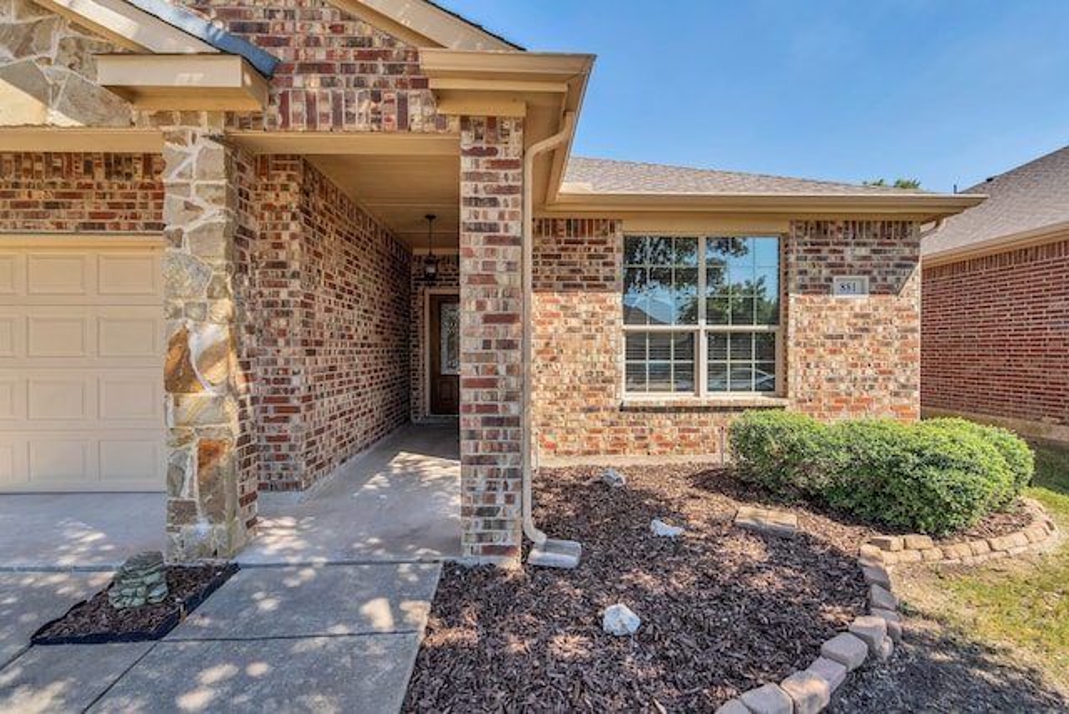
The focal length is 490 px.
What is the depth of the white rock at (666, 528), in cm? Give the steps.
Opposite edges: (650, 522), (683, 534)
Physical size ~ 26.2 cm
Size in the image = sqrt((683 - 650)**2 + (534 - 522)**2) = 35 px
Distance from the camera = focal length * physical size / size in the image = 490 * 26.2 / 35 = 366.8 cm
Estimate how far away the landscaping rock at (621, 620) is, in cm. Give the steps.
Opposite edges: (601, 620), (641, 620)
Physical size ~ 19.8 cm
Size in the image = 641 - 601 = 40 px
Distance from the camera = focal length * physical size / size in the image = 490 * 19.8 / 40 = 242.6 cm
